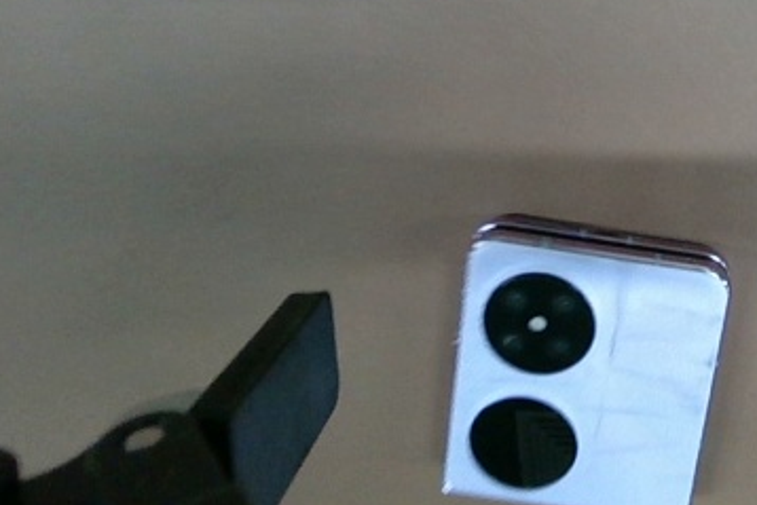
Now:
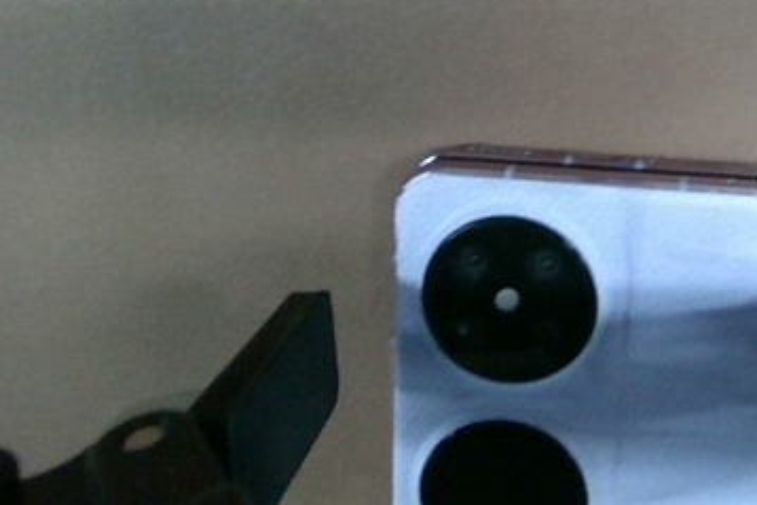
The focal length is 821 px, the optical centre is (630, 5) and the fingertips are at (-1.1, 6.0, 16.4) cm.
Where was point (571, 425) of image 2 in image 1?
[571, 403]
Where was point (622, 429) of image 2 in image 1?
[604, 408]
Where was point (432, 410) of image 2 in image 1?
[481, 386]
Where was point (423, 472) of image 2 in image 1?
[472, 424]
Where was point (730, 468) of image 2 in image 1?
[671, 437]
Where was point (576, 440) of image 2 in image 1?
[573, 412]
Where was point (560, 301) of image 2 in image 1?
[571, 326]
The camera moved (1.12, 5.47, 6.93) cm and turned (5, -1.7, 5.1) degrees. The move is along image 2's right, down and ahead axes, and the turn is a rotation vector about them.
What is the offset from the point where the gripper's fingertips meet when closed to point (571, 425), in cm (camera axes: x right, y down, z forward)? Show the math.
In image 1: (571, 403)
Lens distortion: small
Without the rotation = (571, 403) rotated by (-5, 1.7, -5.1) degrees = (634, 498)
Disparity in y = 498 - 425 = 73 px
Pixels from centre = 498 - 5 = 493 px
Depth = (focal length · move down - pixels from centre · move ahead) / disparity = (821 · 5.47 - 493 · 6.93) / 73 = (4490.87 - 3416.49) / 73 = 1074.38 / 73 = 14.7 cm
Right of the camera = (x - centre x) · depth / focal length = (571 - 630) · 14.7 / 821 = -1.1 cm
Down from the camera = (y - centre y) · depth / focal length = (425 - 5) · 14.7 / 821 = 7.5 cm
From the fingertips = (right, down, depth) - fingertips = (-1.1, 7.5, 14.7) - (-1.1, 6.0, 16.4) = (0.0, 1.5, -1.7) cm
Between the fingers? maybe
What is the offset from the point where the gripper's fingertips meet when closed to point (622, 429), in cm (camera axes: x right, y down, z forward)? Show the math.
In image 1: (604, 408)
Lens distortion: small
Without the rotation = (604, 408) rotated by (-5, 1.7, -5.1) degrees = (669, 501)
Disparity in y = 501 - 429 = 72 px
Pixels from centre = 501 - 5 = 496 px
Depth = (focal length · move down - pixels from centre · move ahead) / disparity = (821 · 5.47 - 496 · 6.93) / 72 = (4490.87 - 3437.28) / 72 = 1053.59 / 72 = 14.6 cm
Right of the camera = (x - centre x) · depth / focal length = (622 - 630) · 14.6 / 821 = -0.1 cm
Down from the camera = (y - centre y) · depth / focal length = (429 - 5) · 14.6 / 821 = 7.5 cm
From the fingertips = (right, down, depth) - fingertips = (-0.1, 7.5, 14.6) - (-1.1, 6.0, 16.4) = (1.0, 1.5, -1.8) cm
Between the fingers? maybe
